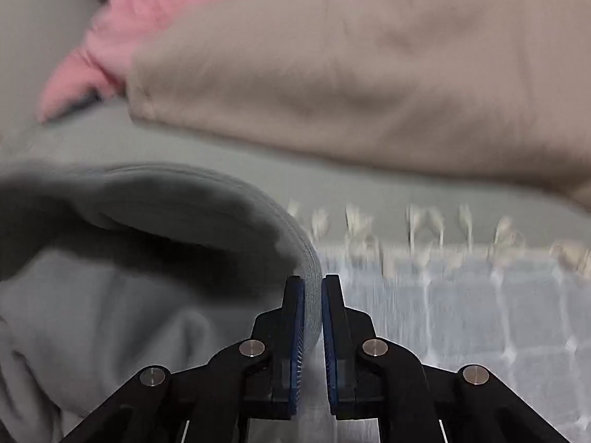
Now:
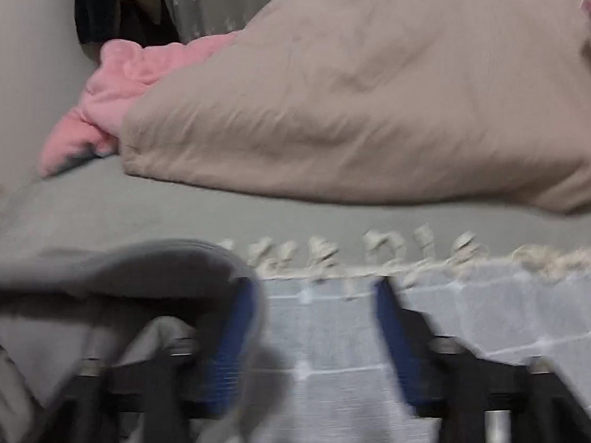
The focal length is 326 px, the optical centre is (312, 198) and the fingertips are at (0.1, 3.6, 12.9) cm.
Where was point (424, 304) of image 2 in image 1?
[466, 294]
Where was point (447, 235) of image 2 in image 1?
[487, 220]
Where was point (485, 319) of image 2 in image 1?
[523, 316]
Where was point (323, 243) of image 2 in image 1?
[360, 215]
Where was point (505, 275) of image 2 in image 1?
[543, 271]
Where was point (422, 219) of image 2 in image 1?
[463, 200]
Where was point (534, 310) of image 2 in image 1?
[566, 311]
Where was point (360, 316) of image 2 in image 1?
[403, 302]
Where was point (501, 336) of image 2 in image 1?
[536, 336]
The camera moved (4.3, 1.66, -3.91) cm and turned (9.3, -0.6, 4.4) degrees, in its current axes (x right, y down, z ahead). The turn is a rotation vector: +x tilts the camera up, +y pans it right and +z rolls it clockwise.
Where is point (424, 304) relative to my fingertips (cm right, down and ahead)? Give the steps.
In image 1: (466, 294)
Lens distortion: too large to triangulate
Depth by eye ≈ 27.5 cm
Right of the camera ≈ 10.3 cm
Down from the camera ≈ 9.7 cm
From the fingertips = (right, down, depth) - fingertips = (10.3, 9.7, 27.5) - (0.1, 3.6, 12.9) = (10.2, 6.1, 14.6) cm
Would closing now pinch that exact spot? no
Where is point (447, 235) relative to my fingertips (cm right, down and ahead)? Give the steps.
In image 1: (487, 220)
Lens distortion: too large to triangulate
Depth by eye ≈ 33.7 cm
Right of the camera ≈ 15.0 cm
Down from the camera ≈ 4.1 cm
From the fingertips = (right, down, depth) - fingertips = (15.0, 4.1, 33.7) - (0.1, 3.6, 12.9) = (14.9, 0.5, 20.8) cm
Would closing now pinch that exact spot? no
